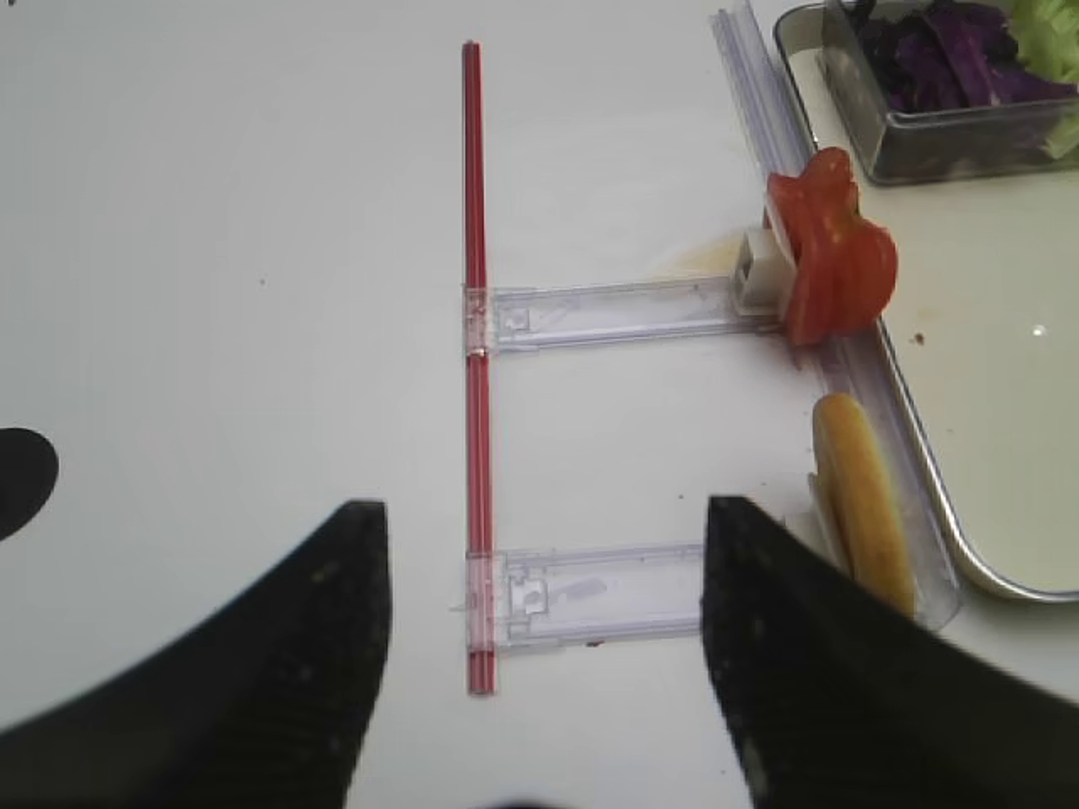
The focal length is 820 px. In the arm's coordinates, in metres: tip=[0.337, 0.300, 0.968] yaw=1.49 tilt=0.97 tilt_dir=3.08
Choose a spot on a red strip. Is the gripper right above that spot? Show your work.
Red strip: at (481, 535)
Spot straight below the gripper: (562, 777)
Error right in the image ≈ -0.032 m
Error up in the image ≈ 0.092 m
Image right, in the arm's axes = (cos(yaw), sin(yaw)) = (cos(1.49), sin(1.49)) = (0.081, 0.997)
Image up, in the arm's axes = (-sin(yaw), cos(yaw)) = (-0.997, 0.081)
Move = error right × image right + error up × image up = -0.032 × (0.081, 0.997) + 0.092 × (-0.997, 0.081) = (-0.094, -0.024) m
Goal = tip + move = (0.337, 0.300) + (-0.094, -0.024) = (0.243, 0.276) m
Distance to move = √((-0.094)² + (-0.024)²) = 0.097 m
Lined up (within 0.02 m)? 0.097 ≥ 0.02, so no
